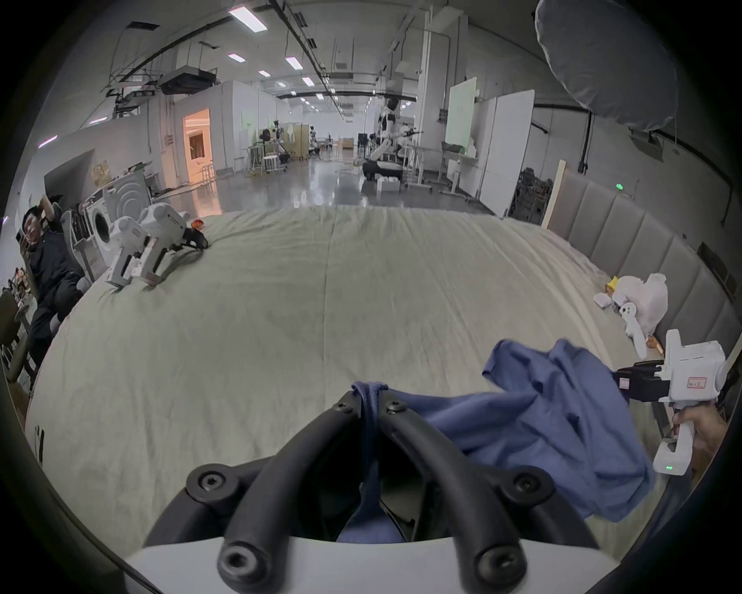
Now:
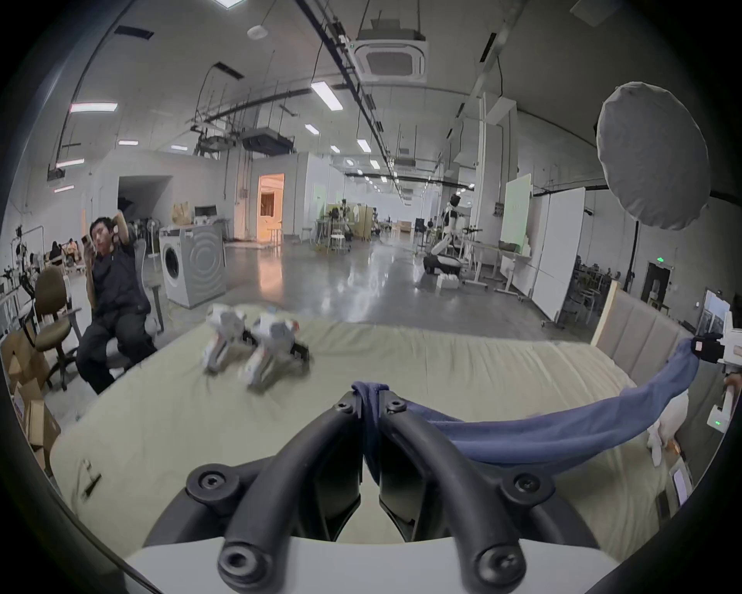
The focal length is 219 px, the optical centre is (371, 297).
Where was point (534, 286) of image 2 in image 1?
[481, 187]
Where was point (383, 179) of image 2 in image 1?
[319, 96]
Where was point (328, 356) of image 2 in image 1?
[226, 238]
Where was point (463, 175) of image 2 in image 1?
[408, 87]
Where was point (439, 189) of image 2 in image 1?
[381, 102]
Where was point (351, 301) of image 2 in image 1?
hidden
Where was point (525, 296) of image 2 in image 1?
[472, 197]
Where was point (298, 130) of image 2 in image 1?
[220, 62]
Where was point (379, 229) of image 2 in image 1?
[318, 148]
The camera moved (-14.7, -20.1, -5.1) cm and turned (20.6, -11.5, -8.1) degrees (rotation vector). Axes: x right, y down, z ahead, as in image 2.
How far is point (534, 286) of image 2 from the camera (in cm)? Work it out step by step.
Match in image 1: (481, 187)
Lens distortion: too large to triangulate
Depth by eye ≈ 283.0 cm
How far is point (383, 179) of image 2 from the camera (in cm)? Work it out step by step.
Match in image 1: (319, 96)
Lens distortion: too large to triangulate
Depth by eye ≈ 651.3 cm
